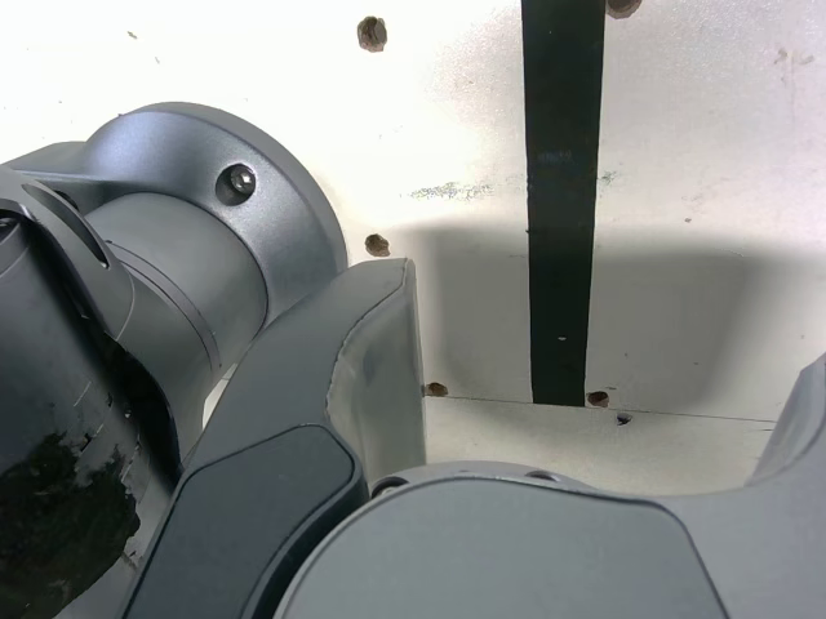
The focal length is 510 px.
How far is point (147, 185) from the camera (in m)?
0.159
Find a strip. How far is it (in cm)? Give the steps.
Pixel: (562, 192)
Opposite edges: (527, 203), (595, 203)
Apparent span = 595 − 527 = 68 px
Actual span ≈ 2.0 cm
Depth = focal length × actual span ÷ apparent span = 510 × 2.0 ÷ 68 = 15.0 cm
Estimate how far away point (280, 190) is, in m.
0.162
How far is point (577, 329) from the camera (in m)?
0.179
